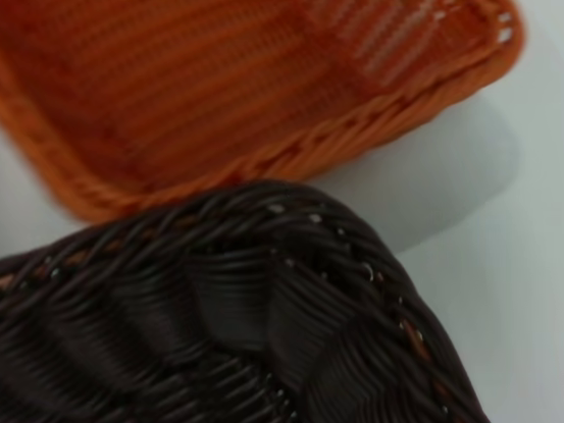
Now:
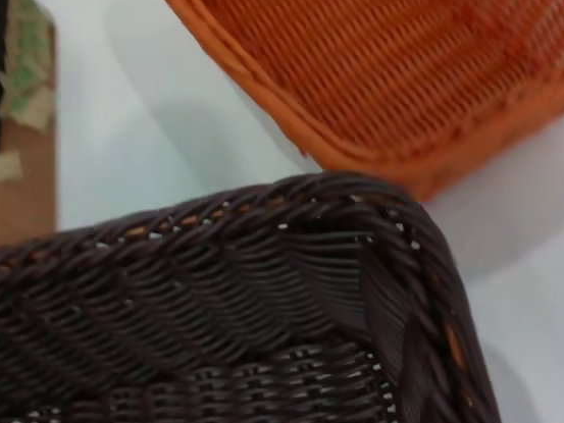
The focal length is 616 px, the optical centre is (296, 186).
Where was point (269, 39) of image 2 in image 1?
[57, 11]
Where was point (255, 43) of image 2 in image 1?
[38, 14]
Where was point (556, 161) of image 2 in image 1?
[366, 200]
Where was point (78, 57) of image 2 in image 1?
out of view
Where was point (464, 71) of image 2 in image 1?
[283, 83]
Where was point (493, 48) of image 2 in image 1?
[318, 59]
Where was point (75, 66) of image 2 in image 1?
out of view
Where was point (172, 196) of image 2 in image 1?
out of view
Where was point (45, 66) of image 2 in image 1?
out of view
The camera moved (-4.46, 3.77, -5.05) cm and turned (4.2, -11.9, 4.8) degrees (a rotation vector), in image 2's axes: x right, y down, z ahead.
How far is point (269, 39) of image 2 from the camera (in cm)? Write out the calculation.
Same point in image 1: (57, 11)
Lens distortion: small
With the camera's turn undone = (57, 11) rotated by (-4.2, 11.9, -4.8) degrees = (187, 81)
Disparity in x = 187 - 269 = -82 px
Pixels from centre = 187 - 296 = -109 px
Depth = (focal length · move right - pixels from centre · move ahead) / disparity = (616 · (-4.46) - (-109) · (-5.05)) / (-82) = (-2747.36 - 550.45) / (-82) = -3297.81 / (-82) = 40.2 cm
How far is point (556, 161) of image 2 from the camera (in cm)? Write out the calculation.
Same point in image 1: (366, 200)
Lens distortion: small
With the camera's turn undone = (366, 200) rotated by (-4.2, 11.9, -4.8) degrees = (504, 235)
Disparity in y = 235 - 161 = 74 px
Pixels from centre = 235 - 186 = 49 px
Depth = (focal length · move down - pixels from centre · move ahead) / disparity = (616 · 3.77 - 49 · (-5.05)) / 74 = (2322.32 - (-247.45)) / 74 = 2569.77 / 74 = 34.7 cm
